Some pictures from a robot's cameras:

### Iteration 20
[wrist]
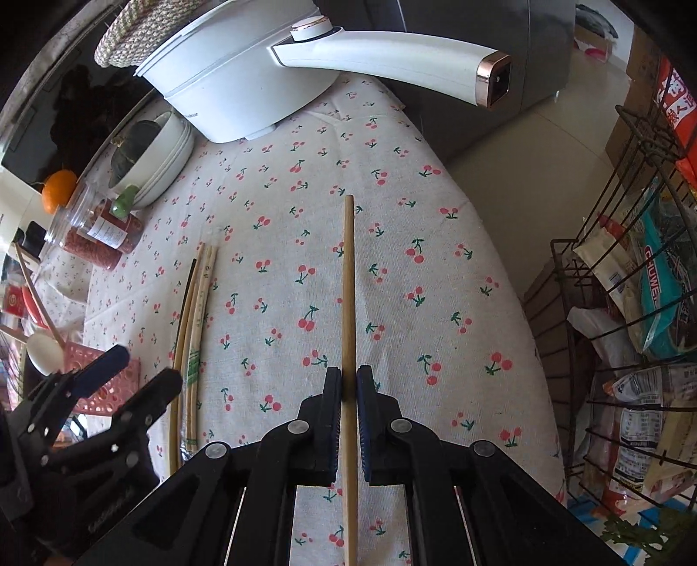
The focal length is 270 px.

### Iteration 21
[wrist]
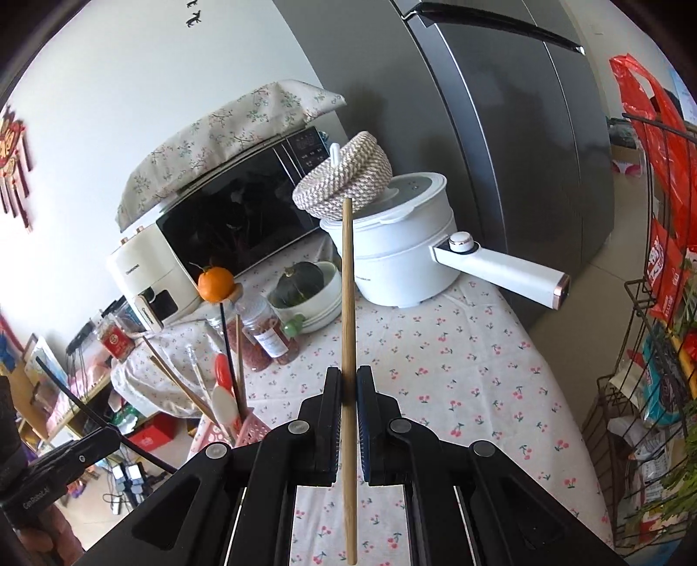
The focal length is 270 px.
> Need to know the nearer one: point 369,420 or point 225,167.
point 369,420
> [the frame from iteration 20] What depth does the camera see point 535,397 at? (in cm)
12.4 centimetres
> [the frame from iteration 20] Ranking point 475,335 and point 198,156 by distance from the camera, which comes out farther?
point 198,156
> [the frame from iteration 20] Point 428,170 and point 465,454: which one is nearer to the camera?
point 465,454
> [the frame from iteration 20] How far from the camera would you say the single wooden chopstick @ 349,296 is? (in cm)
14.0 centimetres
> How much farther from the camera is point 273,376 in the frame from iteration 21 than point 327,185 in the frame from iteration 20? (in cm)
25.6 centimetres
